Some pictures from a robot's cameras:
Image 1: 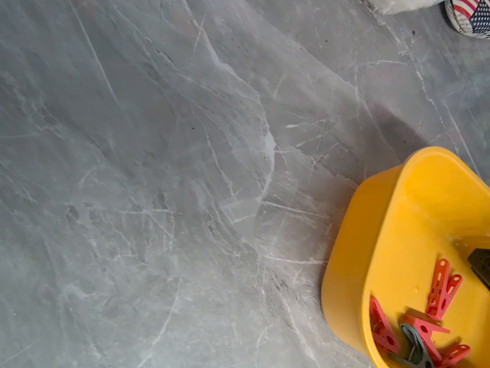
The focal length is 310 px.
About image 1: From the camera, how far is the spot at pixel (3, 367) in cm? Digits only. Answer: 16.7
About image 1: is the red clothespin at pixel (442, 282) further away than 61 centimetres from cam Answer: No
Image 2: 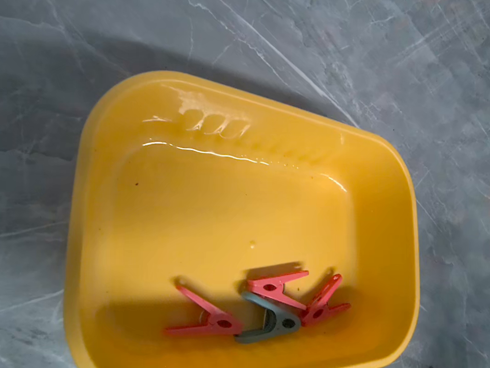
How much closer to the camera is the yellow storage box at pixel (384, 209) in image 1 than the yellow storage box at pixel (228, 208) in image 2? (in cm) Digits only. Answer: 4.4
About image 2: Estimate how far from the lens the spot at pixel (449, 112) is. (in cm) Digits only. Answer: 42.2
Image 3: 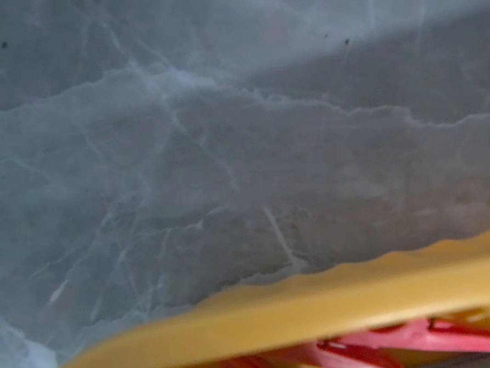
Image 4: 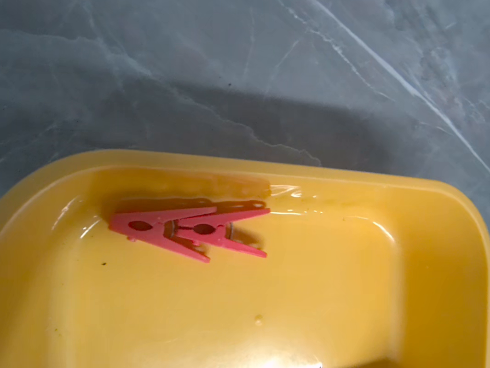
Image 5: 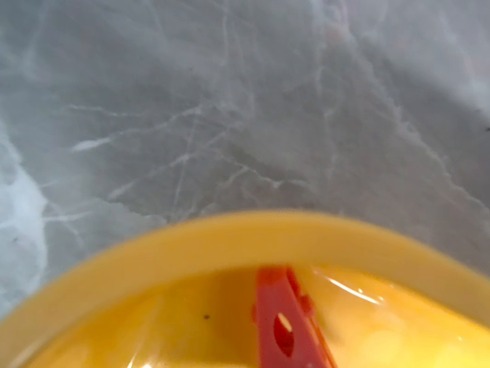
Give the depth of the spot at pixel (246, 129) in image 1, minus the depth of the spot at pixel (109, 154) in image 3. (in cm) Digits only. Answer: 12.3
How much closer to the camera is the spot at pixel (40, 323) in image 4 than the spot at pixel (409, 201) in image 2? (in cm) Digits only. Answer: 8.8
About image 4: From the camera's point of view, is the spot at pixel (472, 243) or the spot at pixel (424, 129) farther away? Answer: spot at pixel (424, 129)
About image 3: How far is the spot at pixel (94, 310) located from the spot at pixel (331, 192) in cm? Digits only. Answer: 9.5
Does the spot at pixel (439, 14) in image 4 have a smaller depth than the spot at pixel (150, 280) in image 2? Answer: No
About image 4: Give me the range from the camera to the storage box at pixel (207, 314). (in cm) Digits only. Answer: 18.2
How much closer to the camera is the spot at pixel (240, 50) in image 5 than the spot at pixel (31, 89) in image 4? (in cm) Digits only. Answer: 7.6
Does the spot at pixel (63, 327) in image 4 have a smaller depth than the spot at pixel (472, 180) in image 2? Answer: Yes
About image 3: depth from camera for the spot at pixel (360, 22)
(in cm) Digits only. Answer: 10.6
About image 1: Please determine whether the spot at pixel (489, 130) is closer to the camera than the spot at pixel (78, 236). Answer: No
